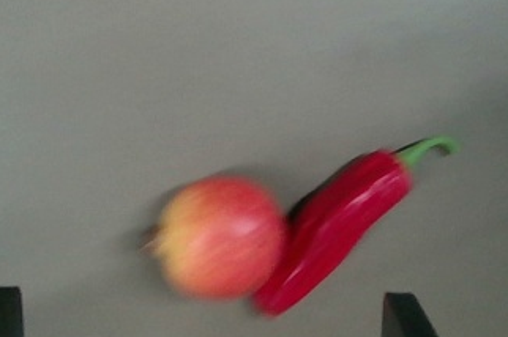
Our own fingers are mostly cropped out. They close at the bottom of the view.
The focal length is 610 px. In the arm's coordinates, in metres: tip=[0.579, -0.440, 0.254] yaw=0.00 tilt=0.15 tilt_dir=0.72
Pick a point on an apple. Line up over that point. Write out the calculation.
Apple: pixel (216, 243)
Where the gripper would land: (186, 204)
Error right in the image ≈ 0.017 m
Error up in the image ≈ -0.020 m
Image right, in the arm's axes = (cos(yaw), sin(yaw)) = (cos(0.00), sin(0.00)) = (1.000, 0.000)
Image up, in the arm's axes = (-sin(yaw), cos(yaw)) = (0.000, 1.000)
Move = error right * image right + error up * image up = 0.017 * (1.000, 0.000) + (-0.020) * (0.000, 1.000) = (0.017, -0.020) m
New position = tip + move = (0.579, -0.440) + (0.017, -0.020) = (0.596, -0.460) m
Distance to move = sqrt(0.017^2 + (-0.020)^2) = 0.026 m
Lined up before the move (within 0.02 m)? 0.026 >= 0.02, so no
